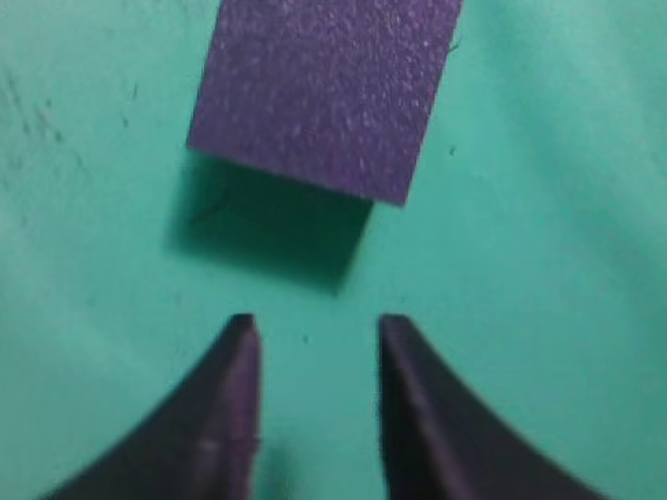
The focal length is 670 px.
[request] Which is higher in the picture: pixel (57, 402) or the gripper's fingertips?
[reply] the gripper's fingertips
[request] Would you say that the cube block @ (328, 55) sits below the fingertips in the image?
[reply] no
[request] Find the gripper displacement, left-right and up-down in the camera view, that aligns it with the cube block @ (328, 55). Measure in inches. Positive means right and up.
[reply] 0.2, 1.2
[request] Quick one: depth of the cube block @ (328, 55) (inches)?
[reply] 6.3
